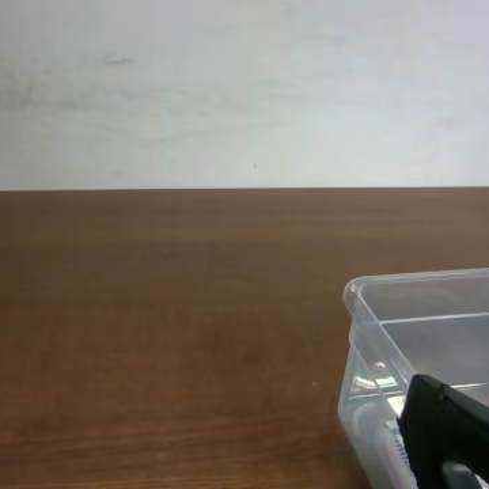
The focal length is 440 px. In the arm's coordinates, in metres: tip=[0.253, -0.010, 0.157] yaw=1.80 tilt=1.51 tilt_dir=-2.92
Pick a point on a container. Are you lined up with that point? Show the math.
Container: at (478, 328)
Going straight down, the gripper lands: below the image
Offset right in the image ≈ 0.193 m
Offset up in the image ≈ 0.159 m
Image right, in the arm's axes = (cos(yaw), sin(yaw)) = (cos(1.80), sin(1.80)) = (-0.227, 0.974)
Image up, in the arm's axes = (-sin(yaw), cos(yaw)) = (-0.974, -0.227)
Move = offset right · image right + offset up · image up = 0.193 · (-0.227, 0.974) + 0.159 · (-0.974, -0.227) = (-0.199, 0.152) m
Goal = tip + move = (0.253, -0.010) + (-0.199, 0.152) = (0.054, 0.142) m
Distance to move = √((-0.199)² + 0.152²) = 0.250 m
Lined up (within 0.02 m)? 0.250 ≥ 0.02, so no
